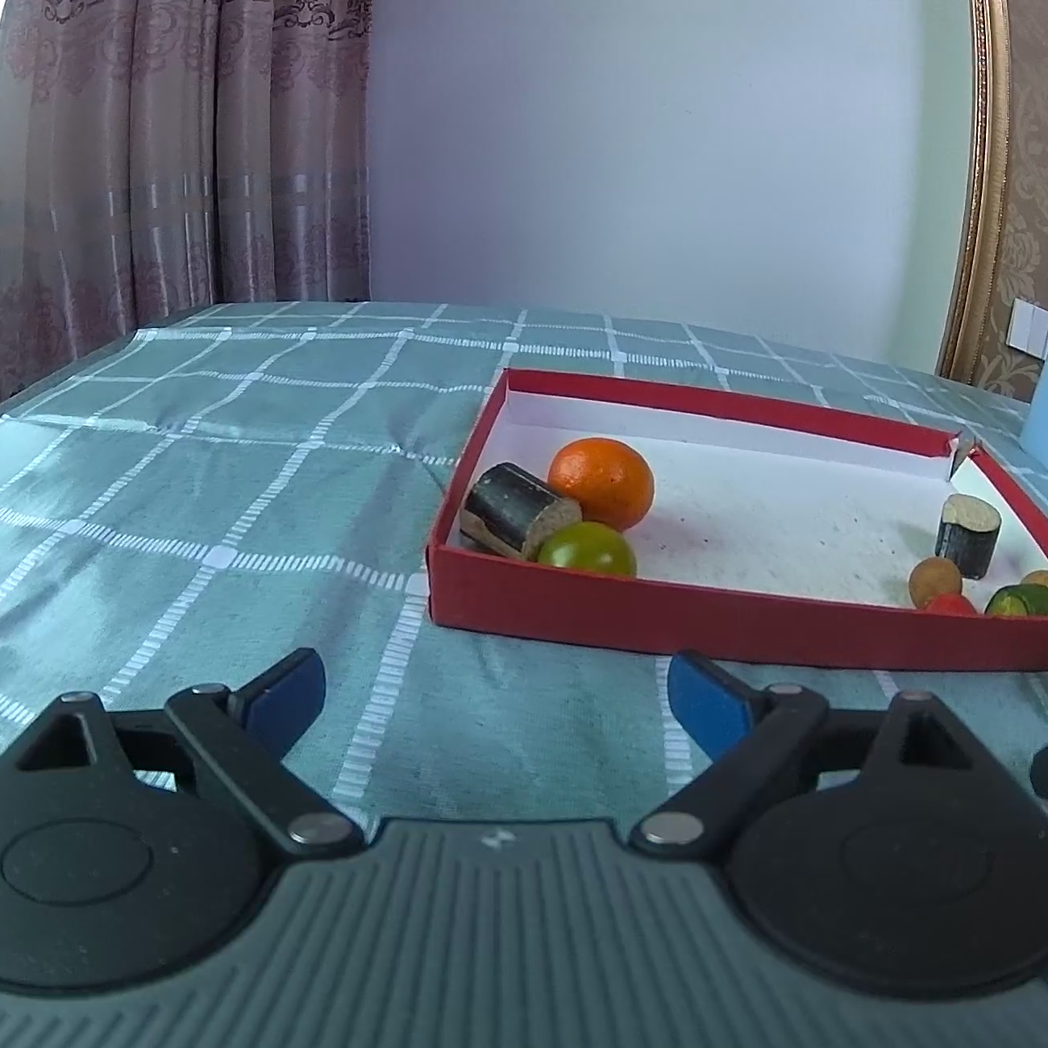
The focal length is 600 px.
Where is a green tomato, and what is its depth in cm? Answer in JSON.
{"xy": [585, 548], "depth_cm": 19.5}
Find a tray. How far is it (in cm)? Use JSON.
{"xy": [740, 625], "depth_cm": 17.9}
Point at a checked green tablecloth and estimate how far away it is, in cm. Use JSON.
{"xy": [193, 499], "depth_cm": 26.2}
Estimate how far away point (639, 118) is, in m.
0.918
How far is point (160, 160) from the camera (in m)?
0.653
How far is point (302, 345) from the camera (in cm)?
47.4
